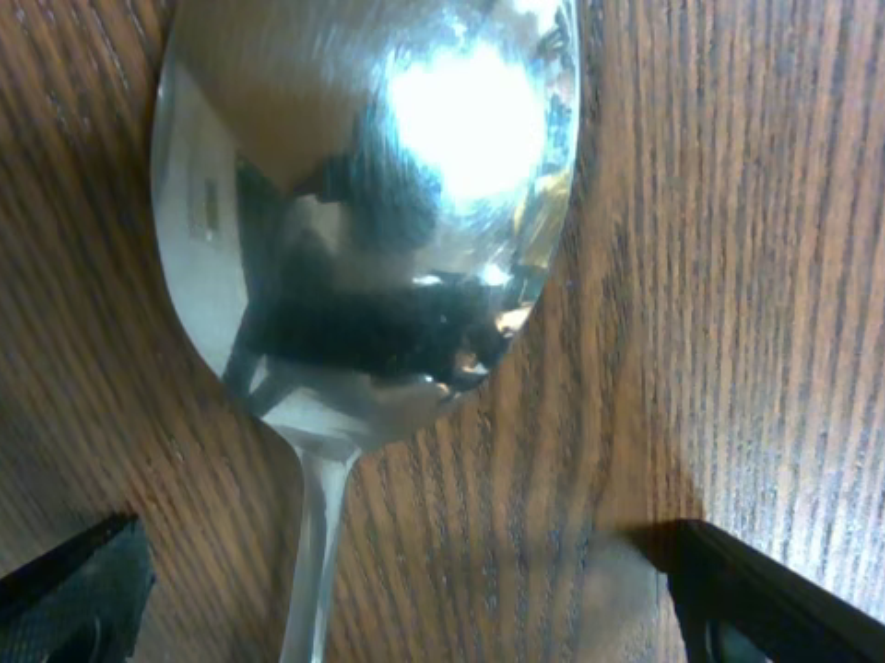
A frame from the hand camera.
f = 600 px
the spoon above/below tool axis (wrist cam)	6.5 centimeters up
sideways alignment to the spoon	0.4 centimeters to the left
